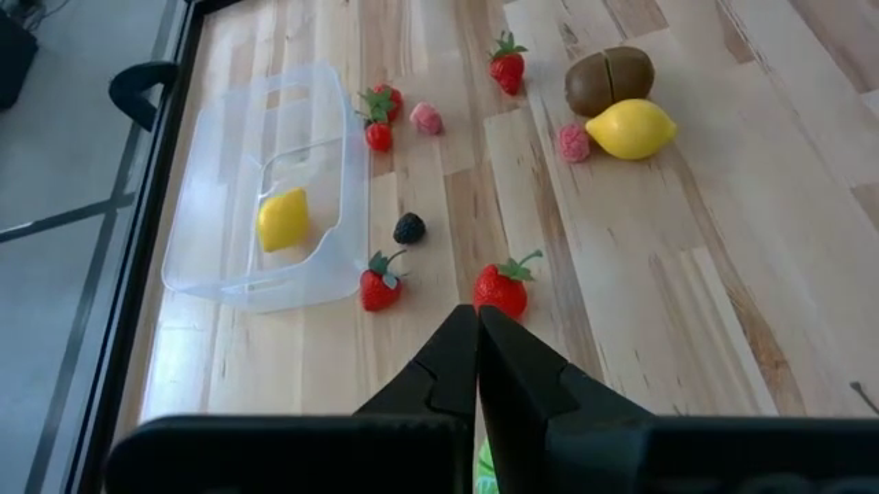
Relative to the gripper's fingertips, the kiwi at <611, 76> is positioned 11.3 cm to the right, 6.6 cm up and 25.5 cm forward.
Compared with the fingertips, the dark berry at <409, 231> sits off to the side by 3.7 cm to the left.
Measured from the fingertips, the strawberry at <379, 281> is 23.3 cm away.
